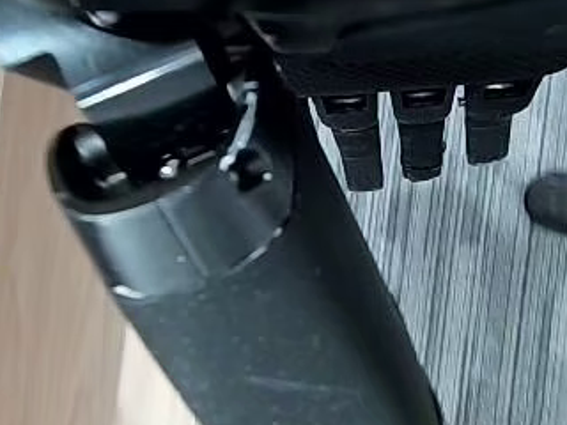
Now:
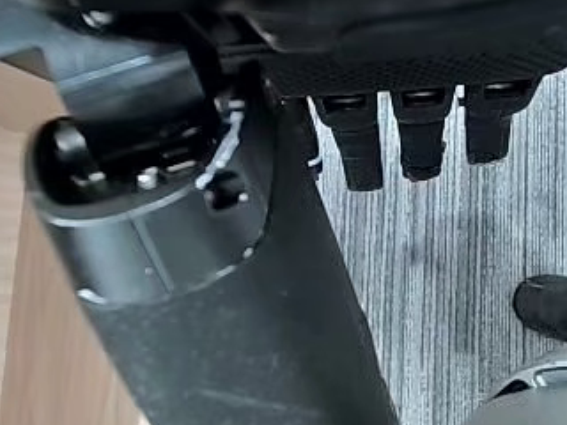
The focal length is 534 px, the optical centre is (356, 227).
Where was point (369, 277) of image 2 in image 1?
hidden
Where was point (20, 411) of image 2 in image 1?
[1, 280]
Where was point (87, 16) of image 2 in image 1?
on the gripper
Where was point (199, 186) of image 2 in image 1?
moved
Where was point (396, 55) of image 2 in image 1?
on the gripper
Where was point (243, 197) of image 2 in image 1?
moved
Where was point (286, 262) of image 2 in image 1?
on the gripper
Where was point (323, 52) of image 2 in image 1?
on the gripper
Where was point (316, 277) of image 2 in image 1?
on the gripper
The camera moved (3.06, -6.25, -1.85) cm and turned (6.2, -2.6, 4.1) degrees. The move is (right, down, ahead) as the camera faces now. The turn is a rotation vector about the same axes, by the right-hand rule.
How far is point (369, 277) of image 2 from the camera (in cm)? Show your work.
In image 1: hidden, so can't triangulate
Estimated depth ~ 62.0 cm
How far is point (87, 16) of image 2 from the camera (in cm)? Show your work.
In image 1: it moves with the camera, so can't triangulate
Estimated depth ~ 5.7 cm
